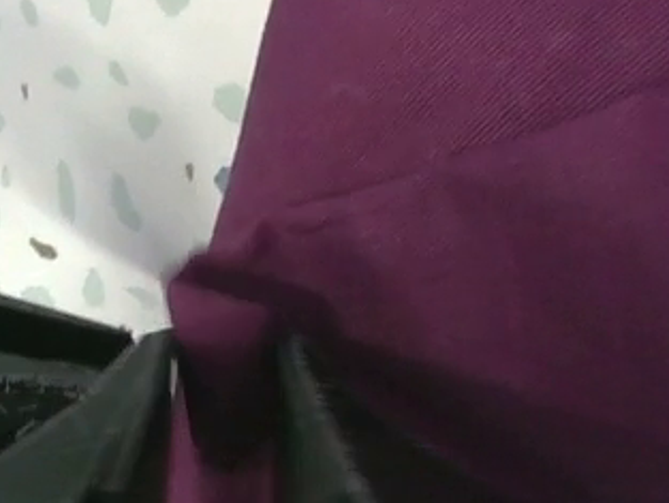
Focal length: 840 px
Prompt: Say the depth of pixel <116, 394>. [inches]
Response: 4.3 in

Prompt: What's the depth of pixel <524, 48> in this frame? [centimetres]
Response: 11.8 cm

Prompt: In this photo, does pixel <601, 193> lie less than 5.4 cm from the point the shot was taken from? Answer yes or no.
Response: No

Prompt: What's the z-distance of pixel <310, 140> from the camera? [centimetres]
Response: 13.6 cm

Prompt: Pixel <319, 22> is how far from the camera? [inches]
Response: 5.2 in

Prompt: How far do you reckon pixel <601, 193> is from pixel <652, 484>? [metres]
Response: 0.041 m

